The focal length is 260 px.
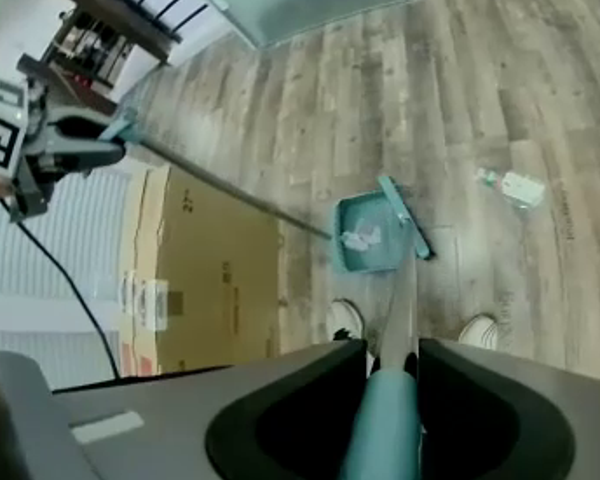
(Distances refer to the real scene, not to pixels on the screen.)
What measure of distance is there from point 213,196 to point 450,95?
0.807 metres

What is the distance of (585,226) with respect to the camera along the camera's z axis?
414mm

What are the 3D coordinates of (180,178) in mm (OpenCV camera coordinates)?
(-316, -150, 691)

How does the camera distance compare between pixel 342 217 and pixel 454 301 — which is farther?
pixel 342 217

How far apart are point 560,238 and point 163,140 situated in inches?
85.31

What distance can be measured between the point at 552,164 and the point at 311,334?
3.040ft

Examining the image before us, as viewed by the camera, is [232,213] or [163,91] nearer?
[232,213]

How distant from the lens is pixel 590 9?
33.5cm

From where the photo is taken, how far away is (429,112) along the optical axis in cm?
71.1

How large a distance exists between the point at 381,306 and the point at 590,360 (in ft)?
2.039

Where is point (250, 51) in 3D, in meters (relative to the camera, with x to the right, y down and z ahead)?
(-0.356, -1.059, 1.357)

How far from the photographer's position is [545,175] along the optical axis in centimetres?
48.8

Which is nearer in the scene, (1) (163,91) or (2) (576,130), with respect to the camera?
(2) (576,130)

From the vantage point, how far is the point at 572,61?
0.413 meters

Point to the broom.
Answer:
(403, 217)

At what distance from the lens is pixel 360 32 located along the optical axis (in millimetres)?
925

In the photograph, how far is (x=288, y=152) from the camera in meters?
1.039

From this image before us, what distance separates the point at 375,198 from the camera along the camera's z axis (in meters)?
0.772
